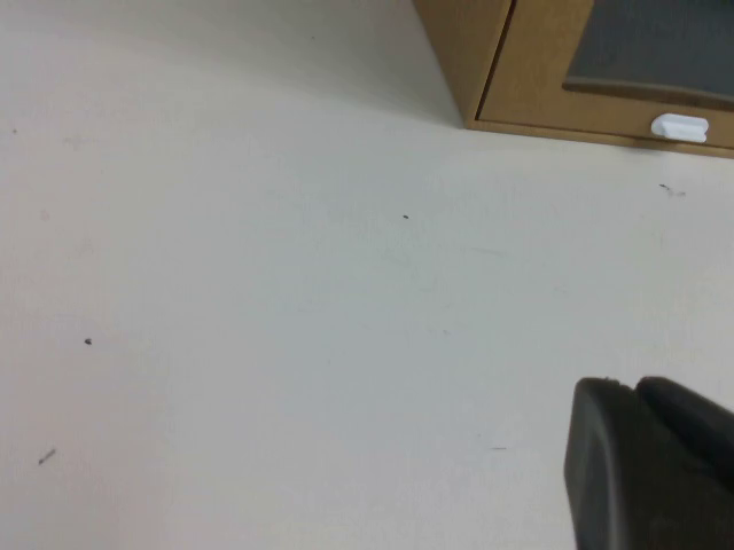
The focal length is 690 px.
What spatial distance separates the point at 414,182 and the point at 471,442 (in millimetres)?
135

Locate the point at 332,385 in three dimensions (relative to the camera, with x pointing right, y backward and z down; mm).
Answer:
(-10, -236, 35)

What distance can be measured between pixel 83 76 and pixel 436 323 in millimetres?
218

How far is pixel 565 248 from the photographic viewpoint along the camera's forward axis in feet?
1.004

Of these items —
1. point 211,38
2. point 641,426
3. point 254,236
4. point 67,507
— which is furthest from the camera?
point 211,38

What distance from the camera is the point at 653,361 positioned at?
264 mm

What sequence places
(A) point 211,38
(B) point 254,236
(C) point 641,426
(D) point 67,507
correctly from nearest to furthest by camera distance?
(C) point 641,426
(D) point 67,507
(B) point 254,236
(A) point 211,38

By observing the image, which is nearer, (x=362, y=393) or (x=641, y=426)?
(x=641, y=426)

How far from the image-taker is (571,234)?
314mm

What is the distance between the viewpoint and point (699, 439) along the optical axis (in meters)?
0.093

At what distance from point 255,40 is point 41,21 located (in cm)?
11.3

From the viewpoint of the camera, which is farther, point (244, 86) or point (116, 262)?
point (244, 86)

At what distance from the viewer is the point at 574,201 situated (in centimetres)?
33.3

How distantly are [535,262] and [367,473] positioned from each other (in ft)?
0.416

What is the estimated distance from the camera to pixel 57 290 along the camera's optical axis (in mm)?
247

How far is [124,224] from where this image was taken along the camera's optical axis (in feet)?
0.900

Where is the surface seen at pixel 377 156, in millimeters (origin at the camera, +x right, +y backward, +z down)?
(8, -330, -60)

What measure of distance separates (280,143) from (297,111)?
1.20 inches

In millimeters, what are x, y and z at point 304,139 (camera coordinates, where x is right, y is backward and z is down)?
(-27, -332, -69)

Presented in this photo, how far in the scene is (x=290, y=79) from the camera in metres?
0.370

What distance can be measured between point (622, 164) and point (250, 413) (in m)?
0.244

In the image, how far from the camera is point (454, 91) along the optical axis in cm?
38.2

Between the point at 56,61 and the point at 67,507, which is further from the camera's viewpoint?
the point at 56,61
